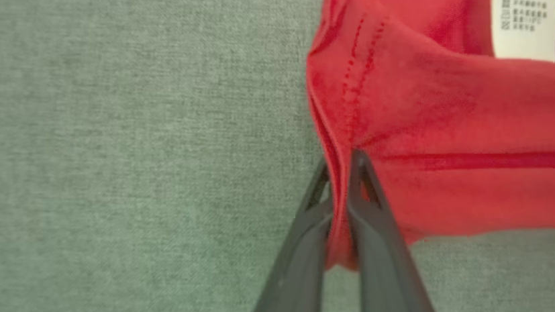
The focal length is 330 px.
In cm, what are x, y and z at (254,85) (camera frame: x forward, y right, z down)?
(11.5, -0.7, -2.4)

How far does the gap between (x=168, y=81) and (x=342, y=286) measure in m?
0.091

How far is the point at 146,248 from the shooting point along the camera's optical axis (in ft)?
0.373

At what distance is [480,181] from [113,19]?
0.458 feet

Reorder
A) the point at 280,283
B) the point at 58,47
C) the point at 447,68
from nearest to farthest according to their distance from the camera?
the point at 280,283
the point at 447,68
the point at 58,47

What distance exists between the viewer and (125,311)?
4.42 inches

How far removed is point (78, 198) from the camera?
0.116m

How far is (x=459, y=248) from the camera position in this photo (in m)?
0.104

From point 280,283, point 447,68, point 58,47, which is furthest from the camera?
point 58,47

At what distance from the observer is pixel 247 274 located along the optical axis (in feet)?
0.361

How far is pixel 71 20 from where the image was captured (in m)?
0.123

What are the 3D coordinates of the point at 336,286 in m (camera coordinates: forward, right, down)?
(0.108, 0.020, 0.044)

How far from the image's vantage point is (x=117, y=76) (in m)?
0.119

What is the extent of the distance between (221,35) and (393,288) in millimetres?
98

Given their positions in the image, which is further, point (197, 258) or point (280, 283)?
point (197, 258)

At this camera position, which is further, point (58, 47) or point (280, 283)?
point (58, 47)

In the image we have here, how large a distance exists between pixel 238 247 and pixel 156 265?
27 mm

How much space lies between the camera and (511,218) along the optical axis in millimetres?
101

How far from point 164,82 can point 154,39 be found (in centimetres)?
1.6

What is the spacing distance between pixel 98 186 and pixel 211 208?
0.037m

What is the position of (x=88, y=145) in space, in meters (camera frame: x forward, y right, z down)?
(0.118, -0.061, -0.003)

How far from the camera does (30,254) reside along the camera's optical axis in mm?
116
